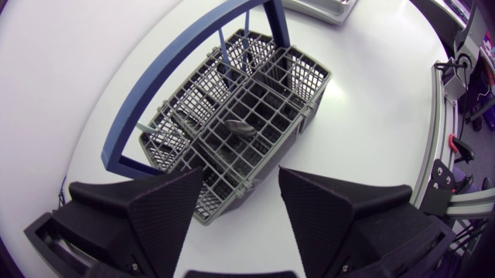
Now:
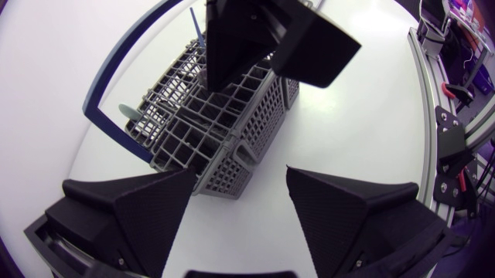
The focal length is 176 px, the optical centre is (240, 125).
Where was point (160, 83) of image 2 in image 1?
[176, 97]
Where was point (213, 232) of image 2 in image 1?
[213, 229]
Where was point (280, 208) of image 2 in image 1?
[274, 220]
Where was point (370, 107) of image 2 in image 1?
[376, 142]
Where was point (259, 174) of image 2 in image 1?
[261, 187]
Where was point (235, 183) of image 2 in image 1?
[240, 198]
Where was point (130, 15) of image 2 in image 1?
out of view
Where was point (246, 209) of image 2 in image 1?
[245, 215]
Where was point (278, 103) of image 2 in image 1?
[291, 134]
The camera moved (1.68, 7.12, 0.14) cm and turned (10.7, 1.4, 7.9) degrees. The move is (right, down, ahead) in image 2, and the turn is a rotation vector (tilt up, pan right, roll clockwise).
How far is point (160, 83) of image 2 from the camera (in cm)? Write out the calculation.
In image 1: (176, 97)
Lens distortion: too large to triangulate
Depth by eye ~ 21.2 cm
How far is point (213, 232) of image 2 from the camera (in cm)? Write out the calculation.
In image 1: (213, 229)
Lens distortion: too large to triangulate
Depth by eye ~ 22.1 cm
